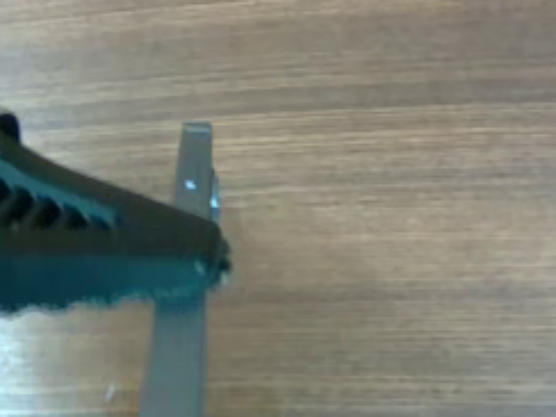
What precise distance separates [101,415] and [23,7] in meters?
0.23

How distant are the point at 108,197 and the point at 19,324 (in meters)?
0.28

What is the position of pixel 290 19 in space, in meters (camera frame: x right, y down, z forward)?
(0.005, -0.102, 0.418)

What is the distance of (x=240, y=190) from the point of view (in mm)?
392

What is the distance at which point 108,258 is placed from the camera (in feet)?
0.34

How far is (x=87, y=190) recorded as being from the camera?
12.0cm

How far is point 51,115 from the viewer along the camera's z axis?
40.0 cm

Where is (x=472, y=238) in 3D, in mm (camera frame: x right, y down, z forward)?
(96, 16, 389)

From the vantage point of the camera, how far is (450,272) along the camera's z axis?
1.260 feet

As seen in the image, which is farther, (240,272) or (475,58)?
(475,58)

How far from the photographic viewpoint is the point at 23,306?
102 mm

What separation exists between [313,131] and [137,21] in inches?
4.57

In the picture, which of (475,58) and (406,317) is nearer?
(406,317)

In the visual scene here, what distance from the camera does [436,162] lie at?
1.309 feet

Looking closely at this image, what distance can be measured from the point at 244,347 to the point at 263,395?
0.03 meters

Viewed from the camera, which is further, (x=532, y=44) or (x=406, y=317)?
(x=532, y=44)

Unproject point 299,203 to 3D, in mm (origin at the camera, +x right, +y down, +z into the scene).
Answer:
(10, -2, 391)

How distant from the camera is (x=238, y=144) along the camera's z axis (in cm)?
39.9

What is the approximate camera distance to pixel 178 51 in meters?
0.41

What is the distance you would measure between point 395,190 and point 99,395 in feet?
0.60

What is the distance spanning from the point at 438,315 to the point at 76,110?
0.22 meters
